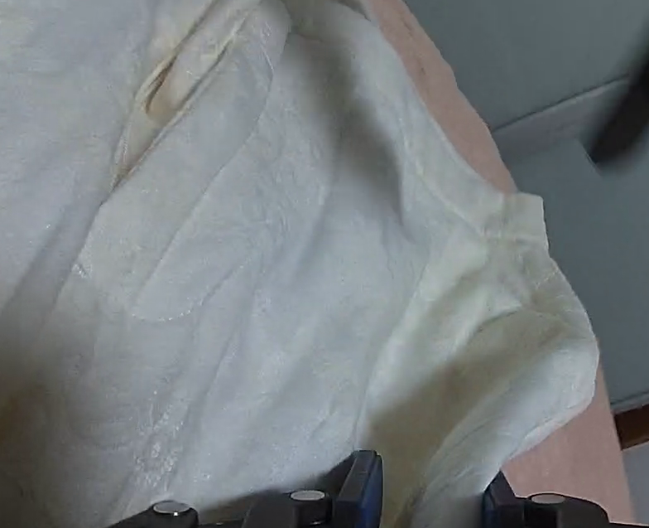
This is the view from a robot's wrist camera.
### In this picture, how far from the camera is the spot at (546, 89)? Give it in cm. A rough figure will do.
I'd estimate 81 centimetres.

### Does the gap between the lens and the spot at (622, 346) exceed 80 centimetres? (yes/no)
yes

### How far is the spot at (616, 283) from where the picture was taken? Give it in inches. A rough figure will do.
I'd estimate 42 inches.

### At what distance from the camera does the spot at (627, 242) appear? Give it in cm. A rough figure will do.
99 centimetres, roughly.

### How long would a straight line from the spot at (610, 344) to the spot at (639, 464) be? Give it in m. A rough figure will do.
About 0.35 metres apart.

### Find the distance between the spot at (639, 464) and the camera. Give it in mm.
1271 millimetres from the camera.

